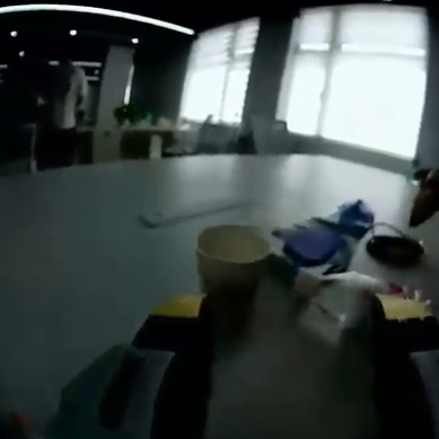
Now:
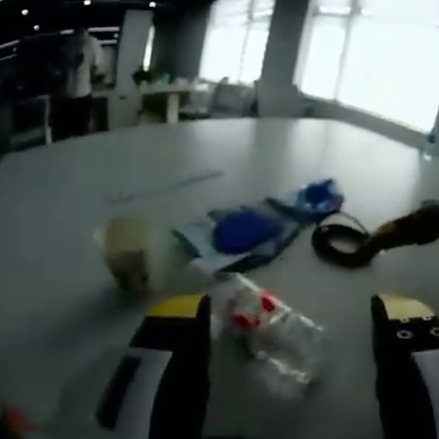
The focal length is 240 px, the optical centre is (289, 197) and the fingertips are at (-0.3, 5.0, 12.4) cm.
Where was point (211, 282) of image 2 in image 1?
[317, 287]
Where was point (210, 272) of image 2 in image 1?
[318, 278]
